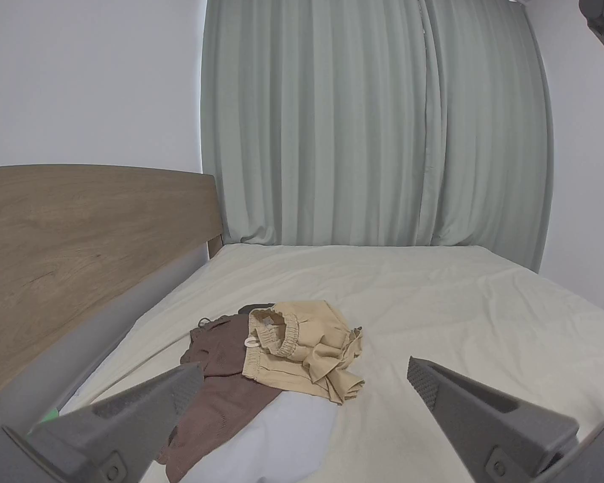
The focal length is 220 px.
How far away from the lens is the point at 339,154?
136.8 centimetres

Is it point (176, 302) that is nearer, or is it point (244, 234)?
point (176, 302)

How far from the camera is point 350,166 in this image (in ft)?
4.482

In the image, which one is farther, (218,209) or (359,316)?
(218,209)

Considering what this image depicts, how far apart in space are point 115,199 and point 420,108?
67.95 inches

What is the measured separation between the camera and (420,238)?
1.475 metres

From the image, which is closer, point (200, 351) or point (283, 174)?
point (200, 351)

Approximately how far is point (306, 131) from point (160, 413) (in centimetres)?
147.9

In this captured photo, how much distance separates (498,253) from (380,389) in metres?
1.864

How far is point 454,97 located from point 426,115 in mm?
289

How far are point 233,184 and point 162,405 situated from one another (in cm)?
141.8

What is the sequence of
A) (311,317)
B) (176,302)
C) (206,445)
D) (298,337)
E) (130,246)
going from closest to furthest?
(206,445) → (298,337) → (311,317) → (130,246) → (176,302)

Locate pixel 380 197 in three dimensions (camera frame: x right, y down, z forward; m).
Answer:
(0.517, -0.291, 1.395)

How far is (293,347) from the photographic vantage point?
395 millimetres

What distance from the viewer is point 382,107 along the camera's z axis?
125.3 cm

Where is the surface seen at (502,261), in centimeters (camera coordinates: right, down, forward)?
(130.7, 11.0, 111.6)

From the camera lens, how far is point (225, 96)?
120.7cm

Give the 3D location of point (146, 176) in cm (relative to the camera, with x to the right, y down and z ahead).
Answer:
(-57.8, -24.9, 70.2)

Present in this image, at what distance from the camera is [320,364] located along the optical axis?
369 mm

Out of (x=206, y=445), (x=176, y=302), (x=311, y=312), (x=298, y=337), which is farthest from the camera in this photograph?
(x=176, y=302)

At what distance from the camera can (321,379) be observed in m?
0.382

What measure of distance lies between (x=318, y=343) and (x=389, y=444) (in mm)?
227

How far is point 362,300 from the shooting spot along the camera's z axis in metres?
0.737
